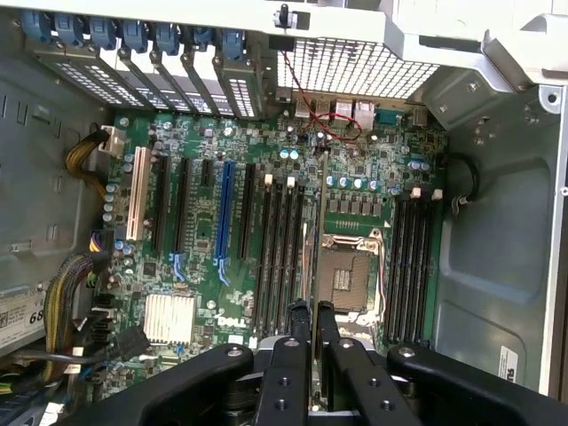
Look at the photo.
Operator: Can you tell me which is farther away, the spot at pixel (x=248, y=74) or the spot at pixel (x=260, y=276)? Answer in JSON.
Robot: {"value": "spot at pixel (x=260, y=276)"}
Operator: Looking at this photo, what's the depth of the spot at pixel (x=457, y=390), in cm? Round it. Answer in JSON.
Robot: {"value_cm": 9}
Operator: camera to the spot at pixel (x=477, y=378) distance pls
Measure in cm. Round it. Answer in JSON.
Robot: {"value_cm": 9}
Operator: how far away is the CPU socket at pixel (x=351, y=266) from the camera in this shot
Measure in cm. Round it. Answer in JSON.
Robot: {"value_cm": 33}
